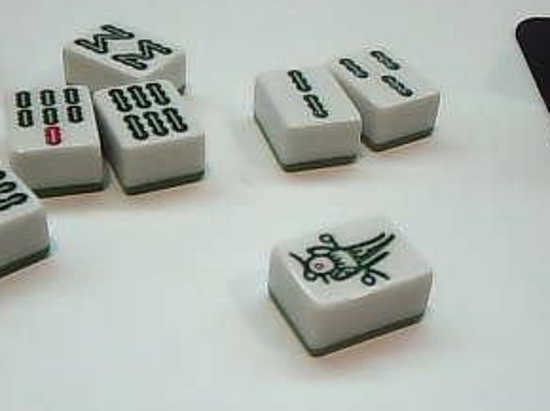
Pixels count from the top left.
Question: How wide do my fingers need to spread to hold the mahjong tile at pixel x=349, y=283, in centimetres? Round it.
Answer: 5

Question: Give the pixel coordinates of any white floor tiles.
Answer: no white floor tiles visible

